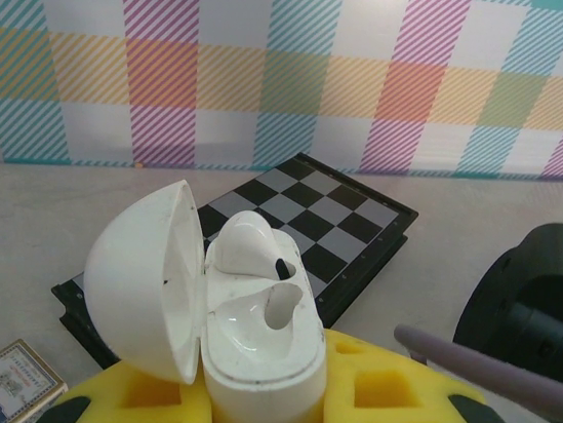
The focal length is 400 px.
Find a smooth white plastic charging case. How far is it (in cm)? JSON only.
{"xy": [160, 301], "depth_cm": 5.5}
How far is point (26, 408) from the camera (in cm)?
27.7
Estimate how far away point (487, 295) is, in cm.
17.1
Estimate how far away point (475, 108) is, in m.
0.621
